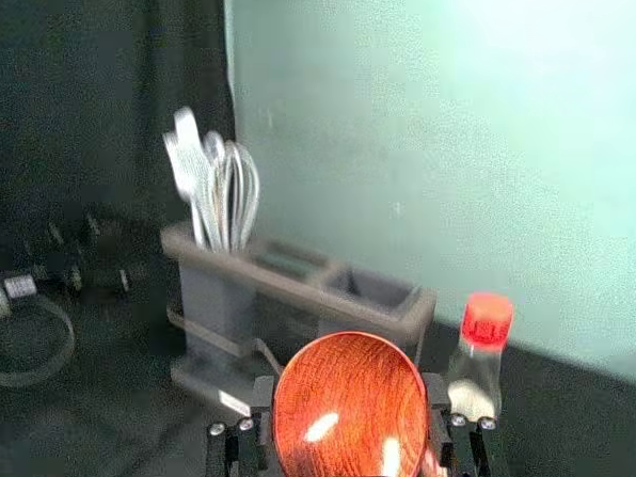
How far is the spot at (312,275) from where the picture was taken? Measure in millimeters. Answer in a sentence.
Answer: Its depth is about 318 millimetres.
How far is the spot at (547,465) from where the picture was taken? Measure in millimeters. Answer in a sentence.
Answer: Its depth is about 364 millimetres.
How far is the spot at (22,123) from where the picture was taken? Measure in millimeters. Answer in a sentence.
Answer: Its depth is about 737 millimetres.
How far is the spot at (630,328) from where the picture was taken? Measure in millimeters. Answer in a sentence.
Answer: Its depth is about 708 millimetres.
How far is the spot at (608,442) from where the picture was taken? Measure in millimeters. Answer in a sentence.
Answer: Its depth is about 390 millimetres.
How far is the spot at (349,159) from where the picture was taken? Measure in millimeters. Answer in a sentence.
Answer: Its depth is about 877 millimetres.
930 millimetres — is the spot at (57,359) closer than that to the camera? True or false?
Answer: true
